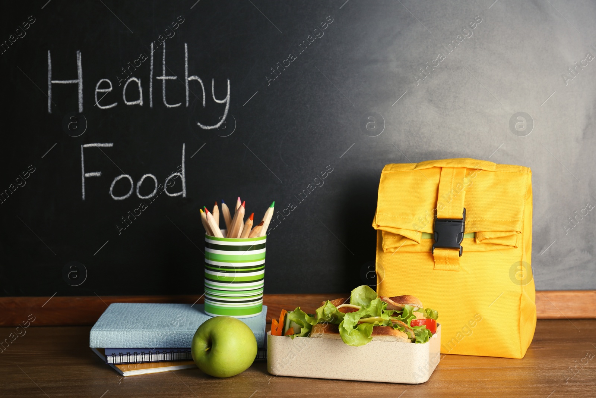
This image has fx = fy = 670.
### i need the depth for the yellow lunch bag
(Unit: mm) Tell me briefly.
796 mm from the camera.

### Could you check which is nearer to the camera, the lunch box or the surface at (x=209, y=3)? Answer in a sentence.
The lunch box is in front.

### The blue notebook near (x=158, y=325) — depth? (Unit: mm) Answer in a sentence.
That's 776 mm.

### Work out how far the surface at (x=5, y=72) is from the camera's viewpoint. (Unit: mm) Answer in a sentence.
The depth is 924 mm.

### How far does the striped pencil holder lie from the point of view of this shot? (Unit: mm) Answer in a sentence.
The striped pencil holder sits about 807 mm away.

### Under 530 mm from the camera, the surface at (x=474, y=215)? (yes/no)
no

